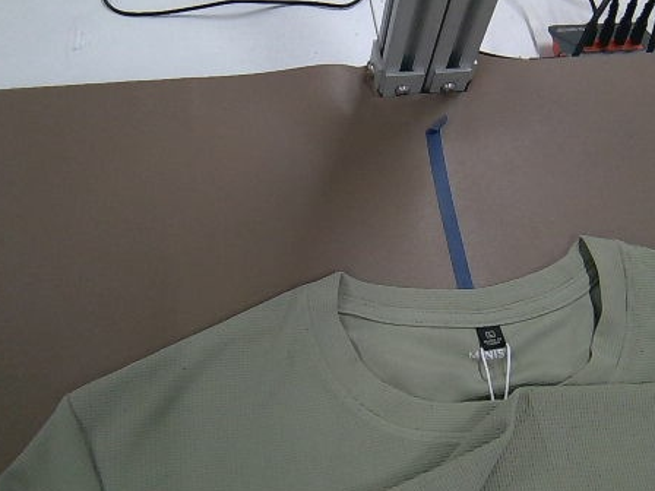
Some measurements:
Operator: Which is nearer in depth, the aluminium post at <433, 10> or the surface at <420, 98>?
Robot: The aluminium post at <433, 10>.
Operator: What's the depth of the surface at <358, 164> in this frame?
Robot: Approximately 45.4 cm.
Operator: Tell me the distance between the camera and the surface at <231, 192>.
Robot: Approximately 43.8 cm.
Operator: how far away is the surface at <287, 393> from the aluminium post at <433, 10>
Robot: Approximately 24.2 cm.
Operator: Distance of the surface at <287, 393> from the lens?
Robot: Approximately 37.7 cm.
